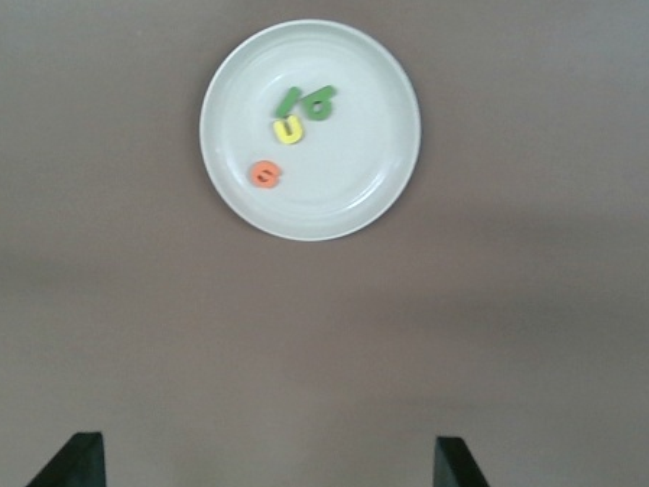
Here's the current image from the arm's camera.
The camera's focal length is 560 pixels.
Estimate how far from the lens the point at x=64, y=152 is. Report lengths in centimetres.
approximately 52.9 cm
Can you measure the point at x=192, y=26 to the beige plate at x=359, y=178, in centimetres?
approximately 20.5 cm
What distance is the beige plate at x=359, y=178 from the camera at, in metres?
approximately 0.540 m
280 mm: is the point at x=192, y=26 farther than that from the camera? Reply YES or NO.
YES
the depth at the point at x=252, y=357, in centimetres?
approximately 60.1 cm
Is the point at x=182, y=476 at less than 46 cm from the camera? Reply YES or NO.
NO
